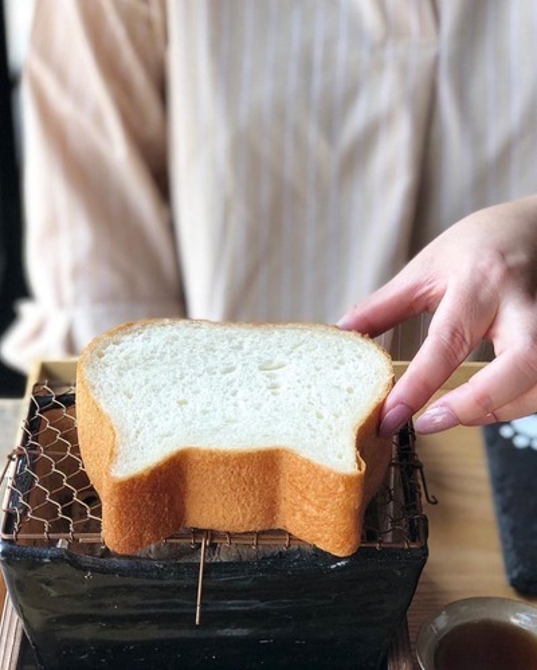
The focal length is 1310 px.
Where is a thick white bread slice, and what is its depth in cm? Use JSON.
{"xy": [232, 430], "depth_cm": 52.5}
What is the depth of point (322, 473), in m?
0.504
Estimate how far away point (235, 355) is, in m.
0.574
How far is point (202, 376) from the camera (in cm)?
55.6
